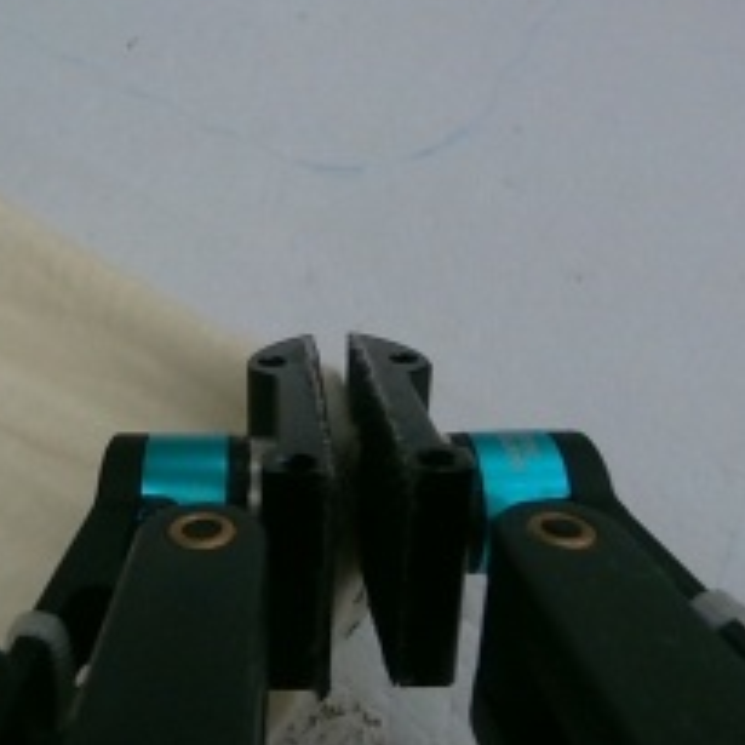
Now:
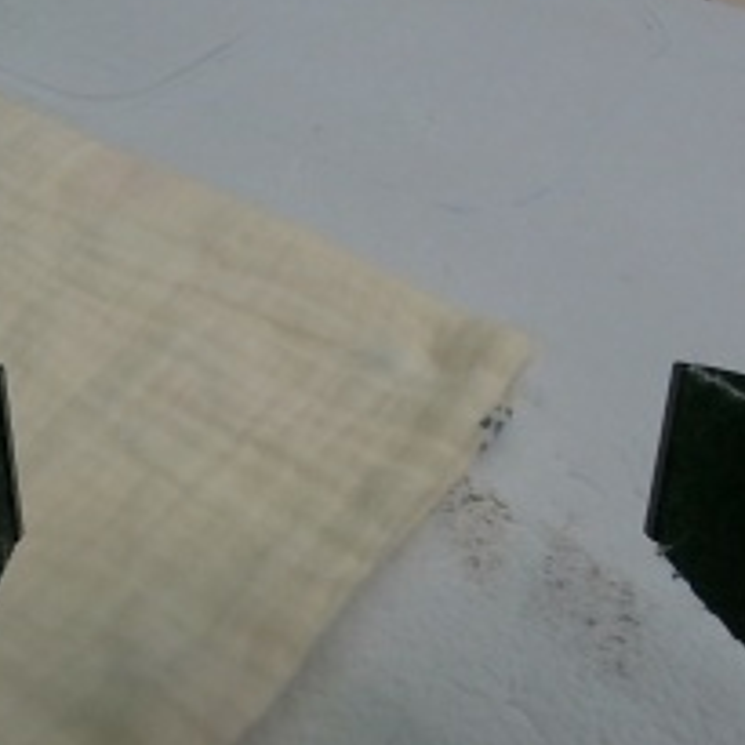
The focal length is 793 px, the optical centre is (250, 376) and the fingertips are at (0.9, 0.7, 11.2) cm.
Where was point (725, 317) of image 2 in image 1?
[722, 338]
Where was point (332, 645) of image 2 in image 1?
out of view
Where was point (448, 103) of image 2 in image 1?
out of view
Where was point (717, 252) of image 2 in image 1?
[711, 221]
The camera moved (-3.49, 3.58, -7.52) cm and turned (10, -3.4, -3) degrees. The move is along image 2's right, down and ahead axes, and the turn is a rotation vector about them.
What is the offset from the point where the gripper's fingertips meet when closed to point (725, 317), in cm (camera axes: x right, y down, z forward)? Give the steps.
In image 1: (722, 338)
Lens distortion: small
With the camera's turn undone = (722, 338) rotated by (-10, 3.4, 3) degrees = (791, 506)
Shift in y = 506 - 317 = 189 px
Pixels from centre = 506 - 376 = 130 px
Depth = (focal length * move down - pixels from centre * move ahead) / shift = (793 * 3.58 - 130 * (-7.52)) / 189 = (2838.94 - (-977.6)) / 189 = 3816.54 / 189 = 20.2 cm
Right of the camera = (x - centre x) * depth / focal length = (725 - 250) * 20.2 / 793 = 12.1 cm
Down from the camera = (y - centre y) * depth / focal length = (317 - 376) * 20.2 / 793 = -1.5 cm
Offset = (right, down, depth) - fingertips = (12.1, -1.5, 20.2) - (0.9, 0.7, 11.2) = (11.2, -2.2, 9.0) cm
Between the fingers? no
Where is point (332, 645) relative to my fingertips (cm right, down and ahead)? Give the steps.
In image 1: out of view, so can't triangulate
Estimated depth: about 15.1 cm
Right of the camera = (x - centre x) * depth / focal length = (332 - 250) * 15.1 / 793 = 1.6 cm
Down from the camera = (y - centre y) * depth / focal length = (645 - 376) * 15.1 / 793 = 5.1 cm
Offset = (right, down, depth) - fingertips = (1.6, 5.1, 15.1) - (0.9, 0.7, 11.2) = (0.7, 4.4, 3.9) cm
Between the fingers? no
